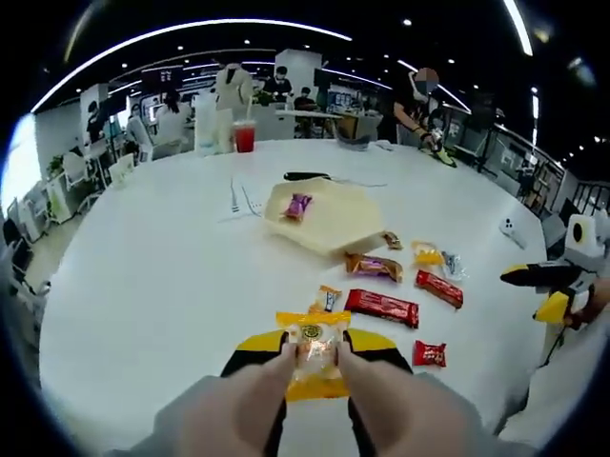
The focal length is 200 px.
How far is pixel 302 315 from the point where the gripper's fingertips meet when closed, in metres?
0.01

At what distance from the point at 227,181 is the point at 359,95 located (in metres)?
5.69

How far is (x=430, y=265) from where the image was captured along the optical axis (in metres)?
0.29

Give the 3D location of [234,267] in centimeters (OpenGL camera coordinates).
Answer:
(-10.4, -4.3, -25.8)

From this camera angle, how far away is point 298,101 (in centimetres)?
348.0

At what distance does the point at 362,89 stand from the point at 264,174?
568.5 cm

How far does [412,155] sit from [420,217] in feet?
2.64

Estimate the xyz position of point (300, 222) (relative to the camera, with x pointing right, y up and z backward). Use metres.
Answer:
(-0.018, 0.023, -0.340)

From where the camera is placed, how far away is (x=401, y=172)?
0.68m

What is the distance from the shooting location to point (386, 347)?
0.08 m

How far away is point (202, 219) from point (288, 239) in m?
0.17

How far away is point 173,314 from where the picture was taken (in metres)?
0.18

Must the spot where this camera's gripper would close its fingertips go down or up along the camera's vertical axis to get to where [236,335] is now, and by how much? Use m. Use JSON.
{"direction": "down", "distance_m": 0.054}

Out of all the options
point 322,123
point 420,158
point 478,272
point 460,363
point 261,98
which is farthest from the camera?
point 322,123

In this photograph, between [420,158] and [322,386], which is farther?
[420,158]

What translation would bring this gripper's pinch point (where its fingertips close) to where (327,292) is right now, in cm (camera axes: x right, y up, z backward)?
(2.2, -1.8, -11.0)

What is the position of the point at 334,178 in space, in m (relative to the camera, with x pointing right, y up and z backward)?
(0.062, 0.157, -0.536)

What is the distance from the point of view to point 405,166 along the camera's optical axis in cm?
77.3

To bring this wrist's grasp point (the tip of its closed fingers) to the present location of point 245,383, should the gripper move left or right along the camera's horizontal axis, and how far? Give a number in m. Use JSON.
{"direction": "left", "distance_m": 0.020}

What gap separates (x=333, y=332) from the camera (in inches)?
4.67

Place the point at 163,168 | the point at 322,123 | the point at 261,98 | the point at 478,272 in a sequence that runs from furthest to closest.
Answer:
the point at 322,123 → the point at 261,98 → the point at 163,168 → the point at 478,272

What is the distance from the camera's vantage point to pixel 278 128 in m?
2.43

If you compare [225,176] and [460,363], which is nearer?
[460,363]

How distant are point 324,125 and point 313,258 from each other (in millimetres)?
4028

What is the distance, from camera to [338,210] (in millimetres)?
380

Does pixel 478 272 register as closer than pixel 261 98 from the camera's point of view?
Yes

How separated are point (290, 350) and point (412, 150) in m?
1.43
